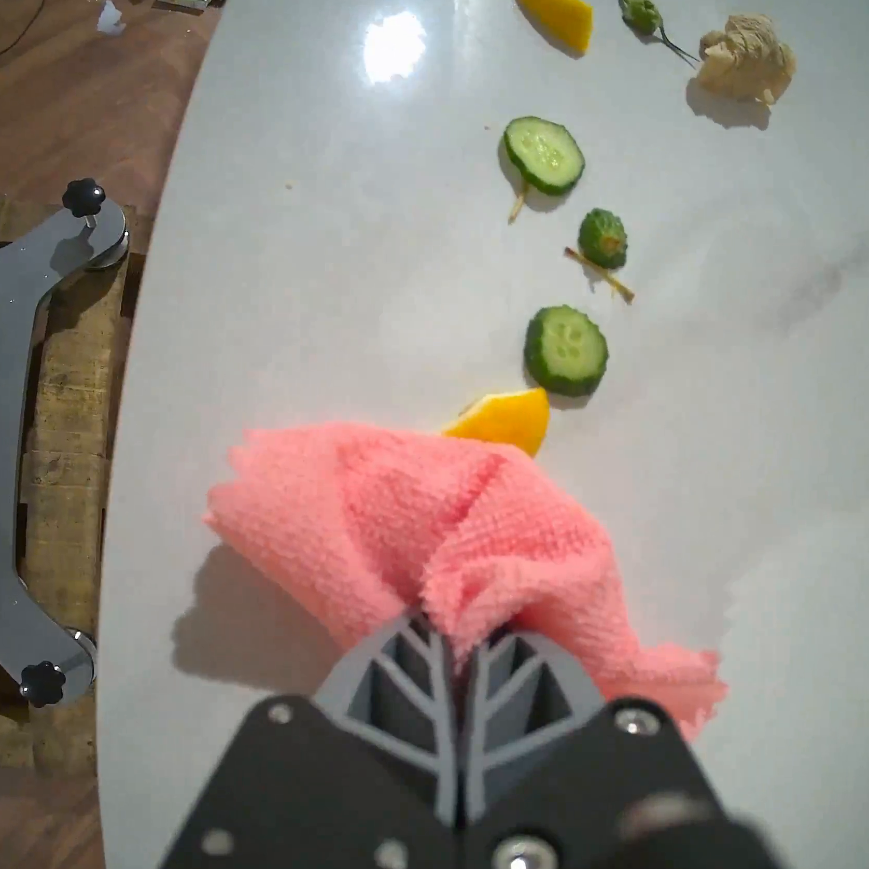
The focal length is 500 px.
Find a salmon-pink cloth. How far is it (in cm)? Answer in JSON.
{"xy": [370, 523], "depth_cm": 11.4}
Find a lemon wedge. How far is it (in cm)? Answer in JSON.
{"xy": [559, 12], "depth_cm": 16.1}
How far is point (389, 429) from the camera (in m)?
0.129
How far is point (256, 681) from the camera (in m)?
0.110
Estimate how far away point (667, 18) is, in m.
0.201
